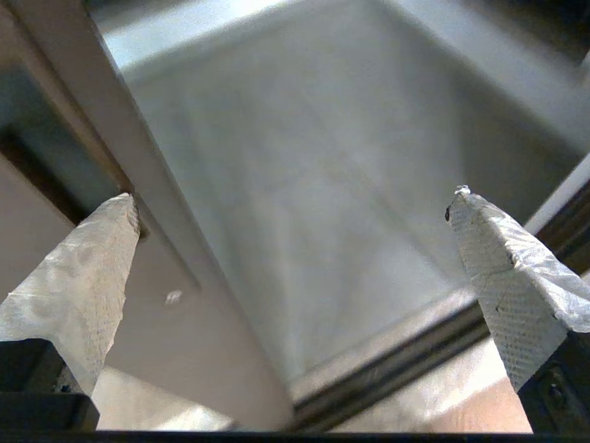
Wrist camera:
distance camera to the point at 383,413 - 41.8 in
the floor track near 407,363 observed depth - 44.6 in
camera range to the point at 450,98 - 65.1 in
the point at 276,111 depth (from camera) - 64.7 in
farther target (the point at 589,187, the point at 343,408) - the point at 343,408
the point at 164,41 depth - 71.7 in
